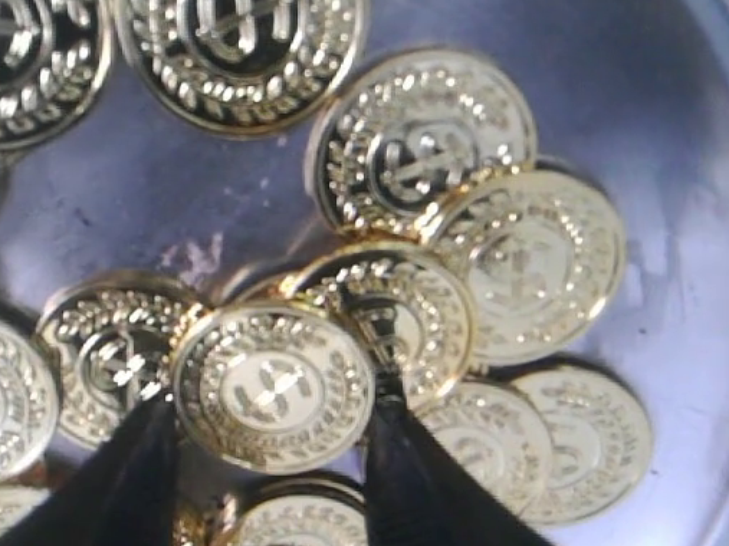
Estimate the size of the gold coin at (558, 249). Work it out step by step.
Real size ~ 2.5 cm
Edges: (470, 289), (621, 222)
Size in the image = sqrt((621 - 470)**2 + (289 - 222)**2) = 165 px
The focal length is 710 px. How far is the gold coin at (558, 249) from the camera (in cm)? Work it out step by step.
Depth = focal length * real size / size in the image = 710 * 2.5 / 165 = 10.8 cm
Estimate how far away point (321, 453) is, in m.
0.11
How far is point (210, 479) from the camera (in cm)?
12.9
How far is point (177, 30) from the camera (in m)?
0.10
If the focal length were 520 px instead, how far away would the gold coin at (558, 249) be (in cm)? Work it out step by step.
Depth = focal length * real size / size in the image = 520 * 2.5 / 165 = 7.9 cm
